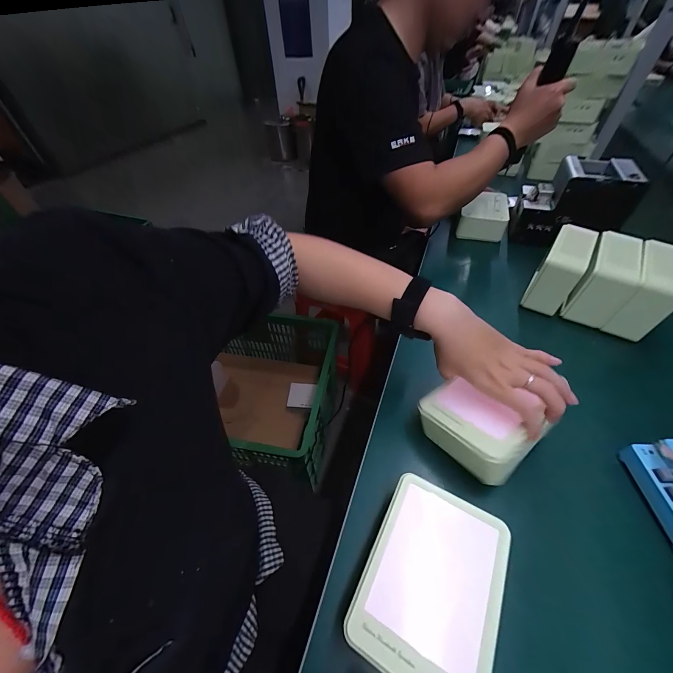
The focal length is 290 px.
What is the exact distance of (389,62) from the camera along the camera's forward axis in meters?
0.503

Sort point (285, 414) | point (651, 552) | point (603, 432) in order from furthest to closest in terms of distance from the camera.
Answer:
point (285, 414) > point (603, 432) > point (651, 552)

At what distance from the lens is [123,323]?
0.227m

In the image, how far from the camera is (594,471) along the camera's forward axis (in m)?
0.340

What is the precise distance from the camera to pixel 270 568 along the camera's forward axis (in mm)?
381

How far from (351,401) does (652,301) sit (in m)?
0.953

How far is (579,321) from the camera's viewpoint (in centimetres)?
48.1

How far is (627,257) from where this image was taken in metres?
0.438

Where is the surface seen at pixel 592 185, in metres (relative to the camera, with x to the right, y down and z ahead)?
(0.493, -0.291, 0.553)

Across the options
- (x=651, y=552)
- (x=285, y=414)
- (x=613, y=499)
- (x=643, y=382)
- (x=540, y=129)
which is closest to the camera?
(x=651, y=552)

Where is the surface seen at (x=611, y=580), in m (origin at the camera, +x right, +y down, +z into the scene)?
(0.272, 0.242, 0.283)

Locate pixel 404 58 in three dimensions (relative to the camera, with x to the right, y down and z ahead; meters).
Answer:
(0.129, -0.526, 0.541)

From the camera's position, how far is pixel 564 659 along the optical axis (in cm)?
25.6

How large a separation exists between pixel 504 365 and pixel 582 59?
36.26 inches

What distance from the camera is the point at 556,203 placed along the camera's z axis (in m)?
0.601

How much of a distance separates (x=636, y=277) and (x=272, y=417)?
95.1 centimetres

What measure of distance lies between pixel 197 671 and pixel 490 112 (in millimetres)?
1866

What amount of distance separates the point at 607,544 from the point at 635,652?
80 millimetres

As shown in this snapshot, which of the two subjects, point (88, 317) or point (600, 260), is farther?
point (600, 260)

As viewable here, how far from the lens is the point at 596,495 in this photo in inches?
12.87

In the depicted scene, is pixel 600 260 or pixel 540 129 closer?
pixel 600 260

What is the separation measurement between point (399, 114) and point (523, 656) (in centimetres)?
93.4

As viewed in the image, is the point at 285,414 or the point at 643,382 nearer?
the point at 643,382
